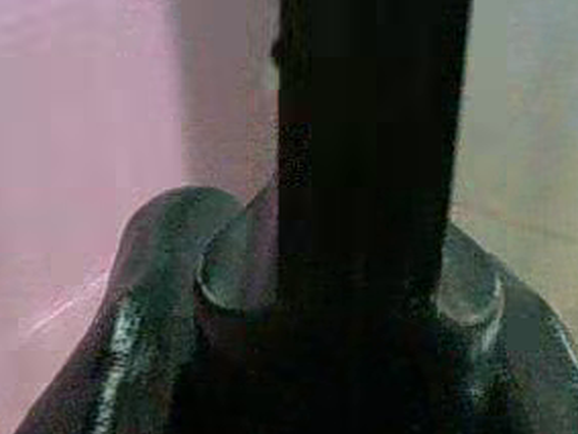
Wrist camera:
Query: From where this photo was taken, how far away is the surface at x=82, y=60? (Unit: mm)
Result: 409 millimetres
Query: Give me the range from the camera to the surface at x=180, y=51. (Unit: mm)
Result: 478 millimetres
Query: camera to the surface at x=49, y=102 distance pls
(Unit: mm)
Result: 398 millimetres
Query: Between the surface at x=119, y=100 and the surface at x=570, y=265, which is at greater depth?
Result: the surface at x=570, y=265
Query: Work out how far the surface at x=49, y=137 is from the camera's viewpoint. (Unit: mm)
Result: 403 millimetres
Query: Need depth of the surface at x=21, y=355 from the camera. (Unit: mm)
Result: 421 millimetres
